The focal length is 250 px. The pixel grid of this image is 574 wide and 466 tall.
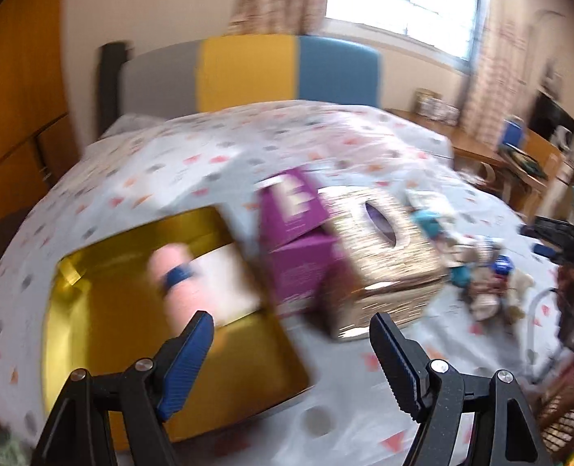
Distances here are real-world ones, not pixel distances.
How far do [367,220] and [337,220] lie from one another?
3.5 centimetres

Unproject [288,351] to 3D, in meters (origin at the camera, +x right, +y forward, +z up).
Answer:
(0.002, 0.235, -0.120)

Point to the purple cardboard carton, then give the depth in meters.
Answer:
[293,247], 0.206 meters

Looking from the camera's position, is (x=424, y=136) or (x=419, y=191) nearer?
(x=419, y=191)

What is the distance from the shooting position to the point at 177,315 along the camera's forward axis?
9.22 inches

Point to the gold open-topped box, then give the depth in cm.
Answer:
(100, 327), 24.3 cm

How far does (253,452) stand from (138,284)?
0.853ft

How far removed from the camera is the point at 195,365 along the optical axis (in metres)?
0.083

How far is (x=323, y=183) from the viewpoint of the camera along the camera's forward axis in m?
0.514

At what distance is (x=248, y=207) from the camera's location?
1.458 feet

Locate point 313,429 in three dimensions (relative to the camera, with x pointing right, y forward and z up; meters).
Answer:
(0.025, 0.184, -0.187)

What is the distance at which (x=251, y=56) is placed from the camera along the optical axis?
81.4cm

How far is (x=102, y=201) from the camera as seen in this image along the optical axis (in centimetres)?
43.5

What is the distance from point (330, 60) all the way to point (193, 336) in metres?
1.100

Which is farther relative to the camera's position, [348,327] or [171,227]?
[171,227]

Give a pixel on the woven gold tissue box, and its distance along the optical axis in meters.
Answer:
[382, 254], 0.229 meters

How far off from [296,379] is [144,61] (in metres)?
1.218

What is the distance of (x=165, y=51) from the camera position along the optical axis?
0.760 m

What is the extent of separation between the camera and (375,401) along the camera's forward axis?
206 millimetres
